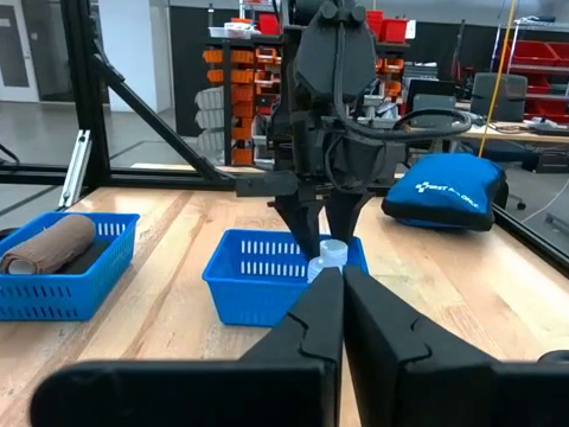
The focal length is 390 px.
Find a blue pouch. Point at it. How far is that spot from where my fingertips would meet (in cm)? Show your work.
Where the fingertips would meet: at (337, 282), depth: about 10.9 cm
Blue pouch: at (440, 197), depth: about 57.6 cm
Ahead = object depth - fingertip depth = 57.6 - 10.9 = 46.7 cm
Right of the fingertips: about 19.9 cm
Down from the fingertips: about -4.6 cm
Straight-line distance = sqrt(ahead^2 + right^2 + down^2) = sqrt(46.7^2 + 19.9^2 + (-4.6)^2) = 51.0 cm
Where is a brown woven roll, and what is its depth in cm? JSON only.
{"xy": [40, 255], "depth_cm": 33.9}
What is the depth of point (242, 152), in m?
2.841
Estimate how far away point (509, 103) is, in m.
2.907
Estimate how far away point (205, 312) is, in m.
0.383
